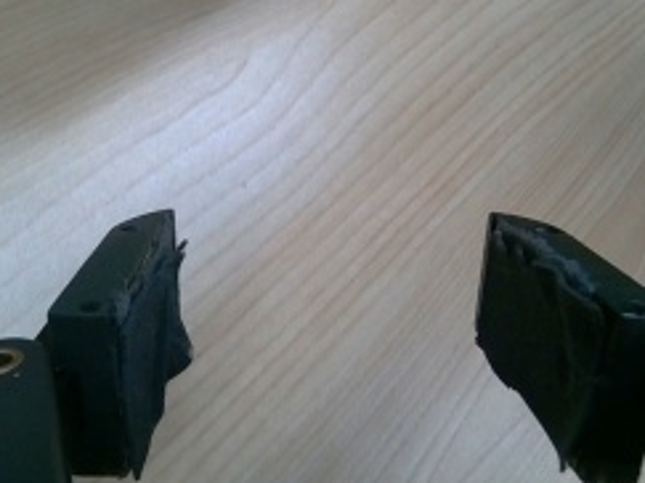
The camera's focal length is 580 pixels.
What's the depth of pixel x=295, y=110 in this frame? No need to be exact. Tell me briefly.
18 cm or so.

By how much does the camera's distance to pixel x=362, y=441 exceed its distance to pixel x=510, y=306? No need to be exact. Tell me briefly.
Close to 6 cm.

Compared with pixel x=261, y=264, is pixel x=516, y=123 farther from the camera? Write 1 for yes and 0 for no.
1

Nearer to camera: pixel x=502, y=99, or pixel x=290, y=468? Answer in a sentence.
Pixel x=290, y=468 is in front.

If you stretched a string from pixel x=261, y=264 straight to pixel x=290, y=468, how long would it be? No need to be exact. Answer in a sentence.
That's roughly 5 cm.

